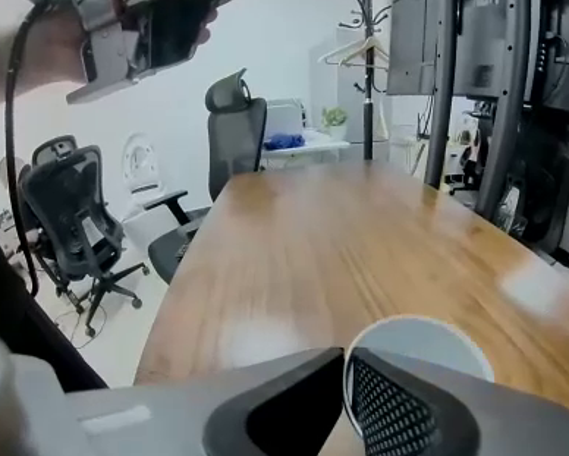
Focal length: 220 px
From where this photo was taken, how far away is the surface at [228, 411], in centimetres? Looks like 5.6 centimetres.
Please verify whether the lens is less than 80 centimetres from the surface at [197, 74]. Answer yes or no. No
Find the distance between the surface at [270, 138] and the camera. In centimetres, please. It's about 113.6 centimetres away.
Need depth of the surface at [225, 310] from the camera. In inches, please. Estimated at 10.2 inches.
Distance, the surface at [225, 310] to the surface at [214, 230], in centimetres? Looks like 22.2 centimetres.
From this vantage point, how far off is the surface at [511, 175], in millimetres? The camera is 631 millimetres from the surface at [511, 175].
